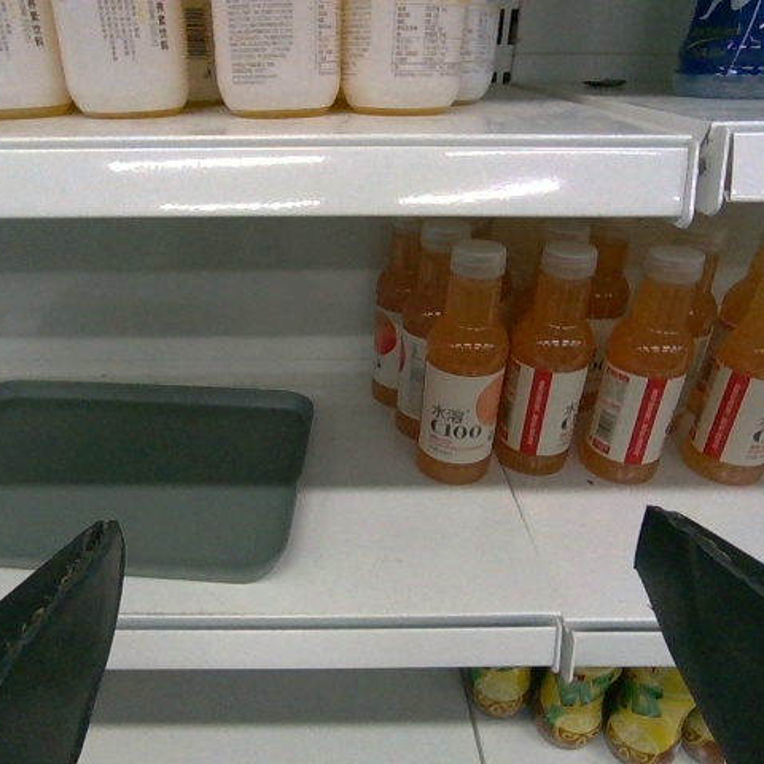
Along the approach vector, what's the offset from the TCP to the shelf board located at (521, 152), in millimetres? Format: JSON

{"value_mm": 219}

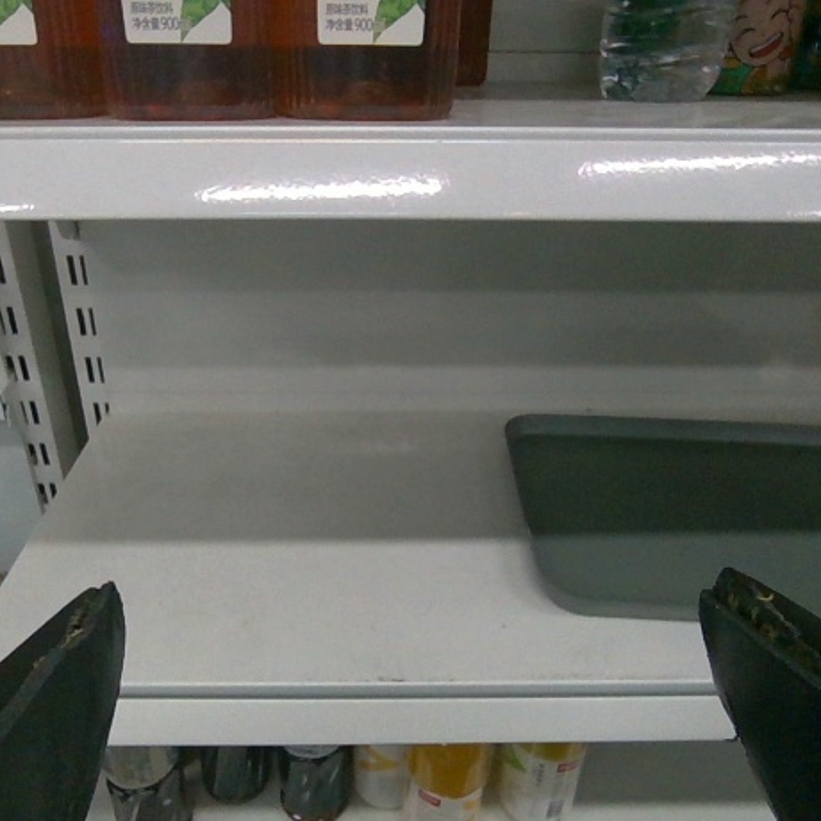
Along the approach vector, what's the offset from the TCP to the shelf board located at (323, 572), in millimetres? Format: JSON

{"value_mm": 301}

